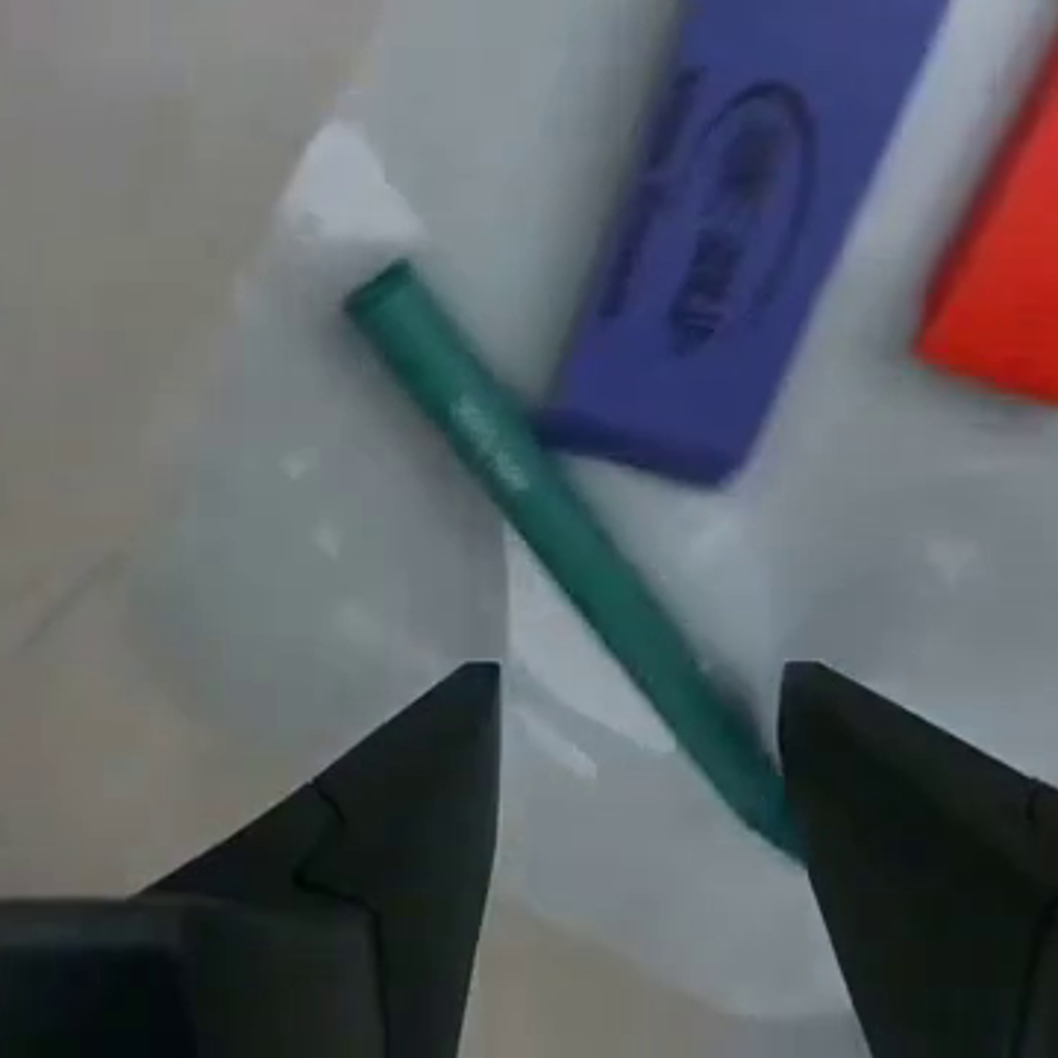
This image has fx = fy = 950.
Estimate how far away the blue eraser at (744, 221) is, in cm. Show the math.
Physical size ≈ 2.1 cm
Endpoints: (631, 176), (836, 258)
Size in pixels = sqrt((836 - 631)^2 + (258 - 176)^2) = 221 px
Depth = focal length * physical size / size in pixels = 950 * 2.1 / 221 = 9.0 cm
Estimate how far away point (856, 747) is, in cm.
8.6
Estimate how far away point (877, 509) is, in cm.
10.7
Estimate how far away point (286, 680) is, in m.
0.120
